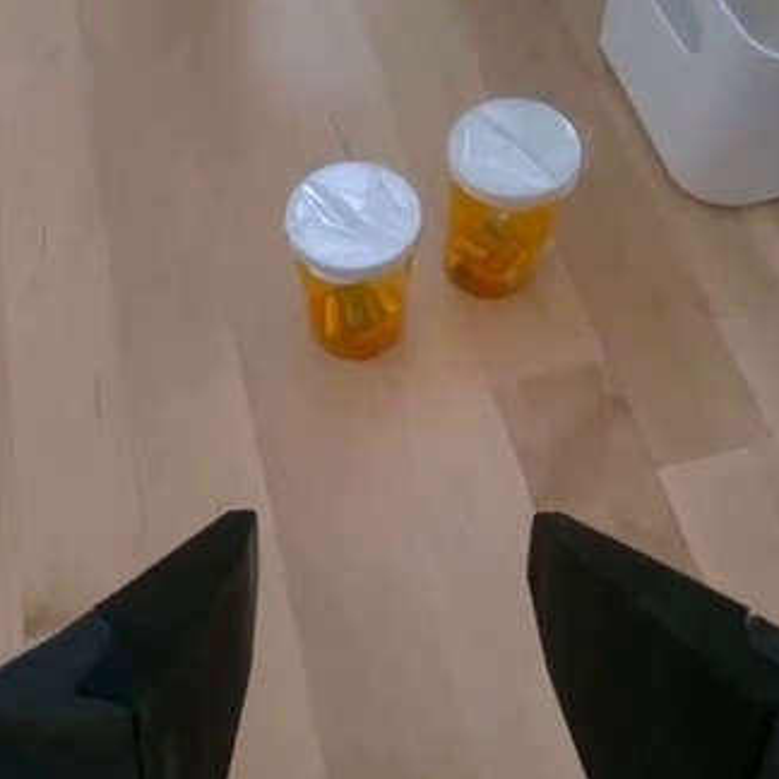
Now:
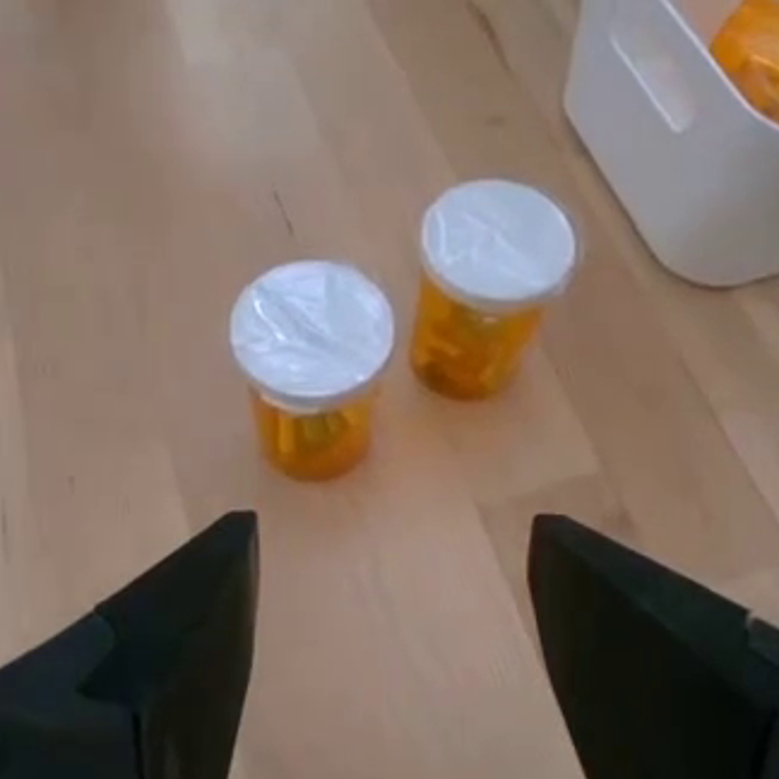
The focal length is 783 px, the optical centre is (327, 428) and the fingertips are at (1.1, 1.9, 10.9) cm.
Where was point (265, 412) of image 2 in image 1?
[313, 289]
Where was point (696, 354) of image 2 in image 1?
[701, 265]
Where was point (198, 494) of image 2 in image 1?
[257, 372]
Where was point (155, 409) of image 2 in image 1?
[223, 296]
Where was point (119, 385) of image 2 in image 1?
[194, 274]
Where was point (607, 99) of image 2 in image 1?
[632, 33]
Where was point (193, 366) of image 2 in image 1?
[258, 259]
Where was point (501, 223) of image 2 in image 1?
[517, 133]
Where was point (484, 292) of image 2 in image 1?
[499, 191]
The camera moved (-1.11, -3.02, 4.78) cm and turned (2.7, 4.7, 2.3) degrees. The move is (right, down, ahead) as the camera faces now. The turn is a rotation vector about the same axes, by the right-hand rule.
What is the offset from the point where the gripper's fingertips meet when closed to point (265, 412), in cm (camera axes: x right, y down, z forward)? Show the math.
Match in image 1: (313, 289)
Lens distortion: small
Without the rotation = (313, 289) rotated by (-2.7, -4.7, -2.3) degrees = (244, 328)
Disparity in y = 328 − 412 = -84 px
Pixels from centre = 328 − 428 = -100 px
Depth = (focal length × move down − pixels from centre × move ahead) ÷ disparity = (783 × (-3.02) − (-100) × 4.78) ÷ (-84) = (-2364.66 − (-478)) ÷ (-84) = -1886.66 ÷ (-84) = 22.5 cm
Right of the camera = (x − centre x) × depth ÷ focal length = (265 − 327) × 22.5 ÷ 783 = -1.8 cm
Down from the camera = (y − centre y) × depth ÷ focal length = (412 − 428) × 22.5 ÷ 783 = -0.5 cm
Offset = (right, down, depth) − fingertips = (-1.8, -0.5, 22.5) − (1.1, 1.9, 10.9) = (-2.9, -2.4, 11.6) cm
Would closing now pinch that exact spot? no
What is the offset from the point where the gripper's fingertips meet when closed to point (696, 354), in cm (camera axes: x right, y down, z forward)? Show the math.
Match in image 1: (701, 265)
Lens distortion: small
Without the rotation = (701, 265) rotated by (-2.7, -4.7, -2.3) degrees = (616, 295)
Disparity in x = 616 − 696 = -80 px
Pixels from centre = 616 − 327 = 289 px
Depth = (focal length × move right − pixels from centre × move ahead) ÷ disparity = (783 × (-1.11) − 289 × 4.78) ÷ (-80) = (-869.13 − 1381.42) ÷ (-80) = -2250.55 ÷ (-80) = 28.1 cm
Right of the camera = (x − centre x) × depth ÷ focal length = (696 − 327) × 28.1 ÷ 783 = 13.2 cm
Down from the camera = (y − centre y) × depth ÷ focal length = (354 − 428) × 28.1 ÷ 783 = -2.7 cm
Offset = (right, down, depth) − fingertips = (13.2, -2.7, 28.1) − (1.1, 1.9, 10.9) = (12.1, -4.6, 17.2) cm
Would closing now pinch that exact spot? no
